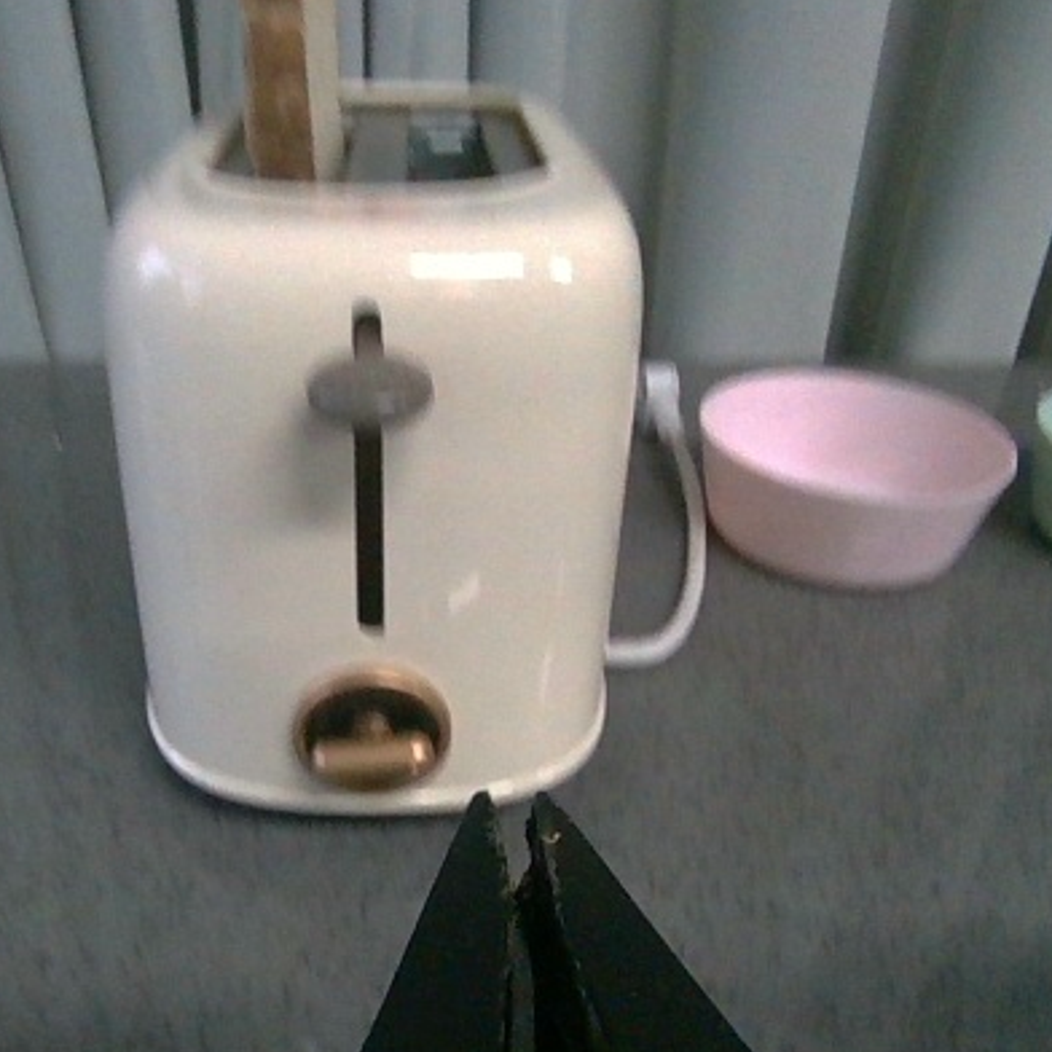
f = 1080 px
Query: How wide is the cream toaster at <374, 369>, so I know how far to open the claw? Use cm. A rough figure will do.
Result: It's about 12 cm across.
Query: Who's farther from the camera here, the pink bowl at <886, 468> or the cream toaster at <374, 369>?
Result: The pink bowl is further.
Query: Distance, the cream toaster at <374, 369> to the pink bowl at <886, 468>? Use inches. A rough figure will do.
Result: Close to 13 in.
